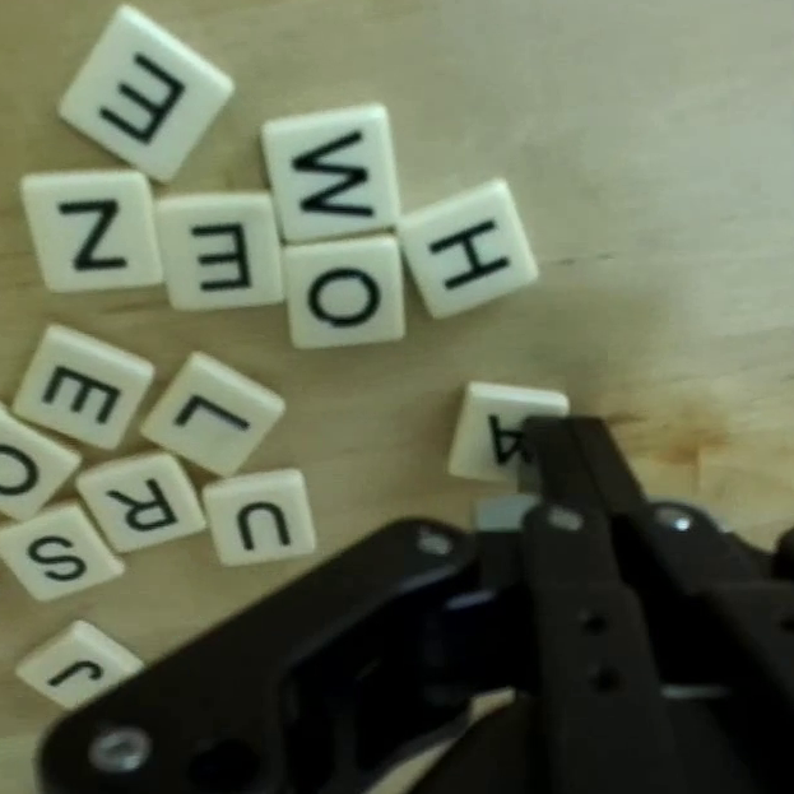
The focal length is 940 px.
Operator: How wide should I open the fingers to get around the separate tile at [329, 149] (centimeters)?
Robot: For the separate tile at [329, 149], the width is 1.9 cm.
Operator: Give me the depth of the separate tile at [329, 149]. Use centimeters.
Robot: The z-distance from the camera to the separate tile at [329, 149] is 13.8 cm.
